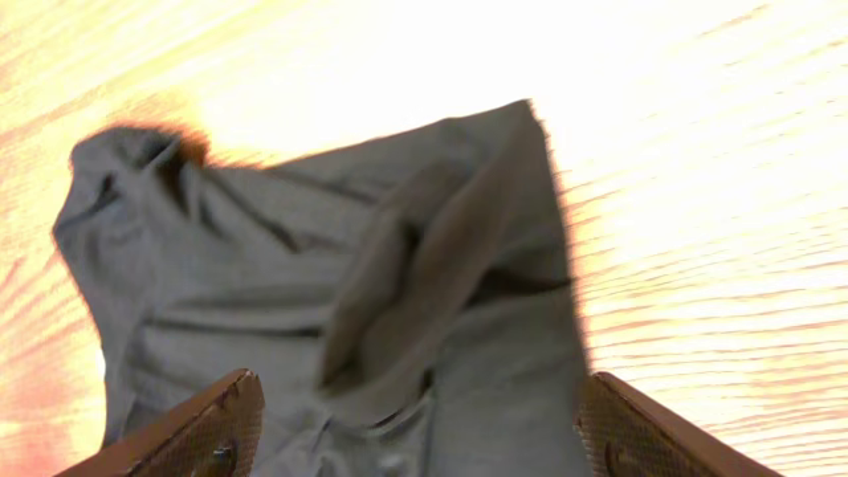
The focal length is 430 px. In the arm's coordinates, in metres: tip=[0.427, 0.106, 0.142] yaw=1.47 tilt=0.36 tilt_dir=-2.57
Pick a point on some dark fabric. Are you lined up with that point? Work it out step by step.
Dark fabric: pixel (351, 270)
Where the gripper would land: (481, 263)
Offset right in the picture ≈ -0.074 m
Offset up in the picture ≈ -0.007 m
Picture right, in the arm's axes = (cos(yaw), sin(yaw)) = (cos(1.47), sin(1.47)) = (0.101, 0.995)
Picture up, in the arm's axes = (-sin(yaw), cos(yaw)) = (-0.995, 0.101)
Move = offset right × picture right + offset up × picture up = -0.074 × (0.101, 0.995) + (-0.007) × (-0.995, 0.101) = (-0.001, -0.074) m
Target = tip + move = (0.427, 0.106) + (-0.001, -0.074) = (0.426, 0.032) m
Distance to move = √((-0.001)² + (-0.074)²) = 0.074 m
Lined up (within 0.02 m)? 0.074 ≥ 0.02, so no
